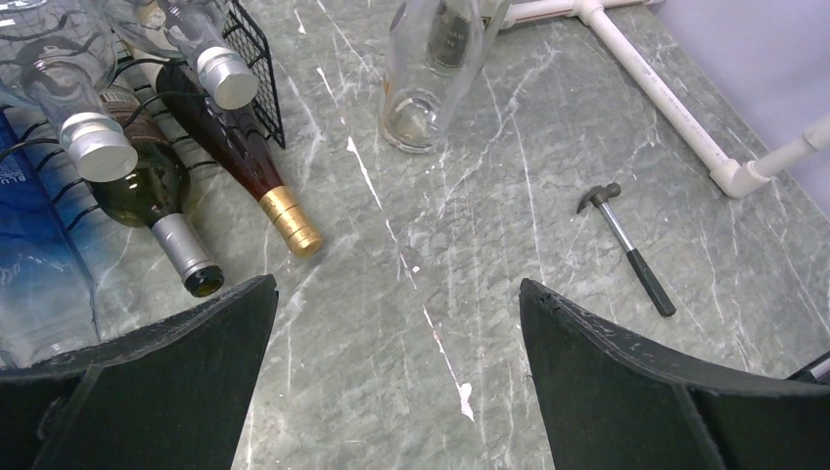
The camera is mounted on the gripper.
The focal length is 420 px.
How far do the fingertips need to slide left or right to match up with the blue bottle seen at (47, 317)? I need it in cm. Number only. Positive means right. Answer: -23.4
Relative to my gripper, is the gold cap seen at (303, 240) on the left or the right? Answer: left
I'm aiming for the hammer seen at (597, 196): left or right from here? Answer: right
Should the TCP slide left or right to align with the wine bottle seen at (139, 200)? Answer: left
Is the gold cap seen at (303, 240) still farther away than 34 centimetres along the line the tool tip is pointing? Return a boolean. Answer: False
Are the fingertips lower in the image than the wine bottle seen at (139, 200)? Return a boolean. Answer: True
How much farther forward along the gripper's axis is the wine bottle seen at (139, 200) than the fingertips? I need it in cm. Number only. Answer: 15.6
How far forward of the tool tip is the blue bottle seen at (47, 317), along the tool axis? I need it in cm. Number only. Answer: 4.9
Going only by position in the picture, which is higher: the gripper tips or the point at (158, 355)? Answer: The gripper tips
